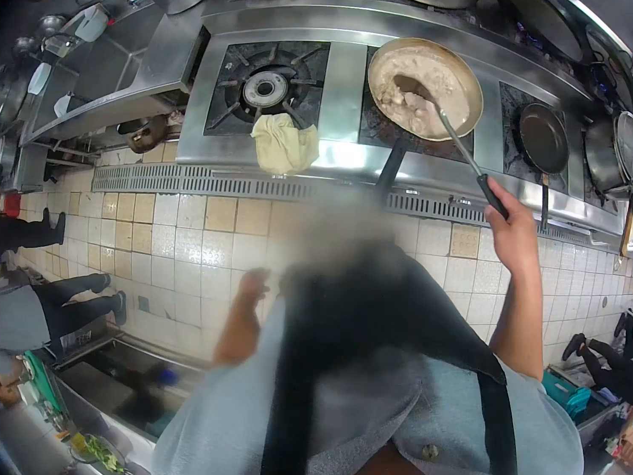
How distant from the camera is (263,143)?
0.589m

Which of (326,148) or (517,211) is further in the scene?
(326,148)

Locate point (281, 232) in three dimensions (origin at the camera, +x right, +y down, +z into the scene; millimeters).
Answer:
(-184, -25, 1385)

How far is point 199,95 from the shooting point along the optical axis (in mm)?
593

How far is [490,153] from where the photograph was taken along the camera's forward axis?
55.8cm

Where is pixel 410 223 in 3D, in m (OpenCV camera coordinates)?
(0.498, -0.076, 1.324)

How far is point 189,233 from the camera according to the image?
4.734ft

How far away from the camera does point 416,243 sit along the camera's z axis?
4.349 feet

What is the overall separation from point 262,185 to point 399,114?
39.07 inches

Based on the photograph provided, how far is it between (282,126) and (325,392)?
21.75 inches

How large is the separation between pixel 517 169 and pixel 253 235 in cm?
126.7

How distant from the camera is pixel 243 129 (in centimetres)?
62.1

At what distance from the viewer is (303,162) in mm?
578

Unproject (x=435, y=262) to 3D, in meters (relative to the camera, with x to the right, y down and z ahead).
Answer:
(0.644, 0.133, 1.310)

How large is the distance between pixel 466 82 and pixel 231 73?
0.625m

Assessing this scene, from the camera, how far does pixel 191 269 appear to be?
146.0 centimetres

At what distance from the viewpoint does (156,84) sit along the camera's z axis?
58.8cm

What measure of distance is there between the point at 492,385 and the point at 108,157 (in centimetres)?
215.1

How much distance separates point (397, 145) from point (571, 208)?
2.371 feet
